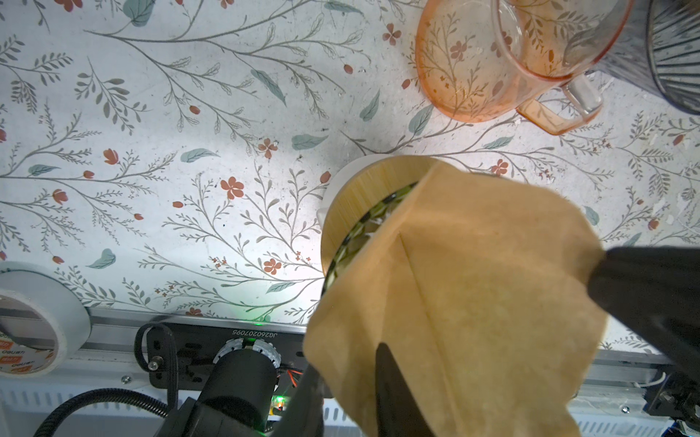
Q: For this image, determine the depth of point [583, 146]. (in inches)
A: 9.2 inches
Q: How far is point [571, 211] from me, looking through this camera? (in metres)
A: 0.076 metres
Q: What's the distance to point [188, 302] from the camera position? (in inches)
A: 9.6 inches
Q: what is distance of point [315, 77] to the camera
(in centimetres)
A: 20.1 centimetres
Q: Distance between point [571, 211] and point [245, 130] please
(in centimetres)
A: 21.6 centimetres
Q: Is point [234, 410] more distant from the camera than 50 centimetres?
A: no
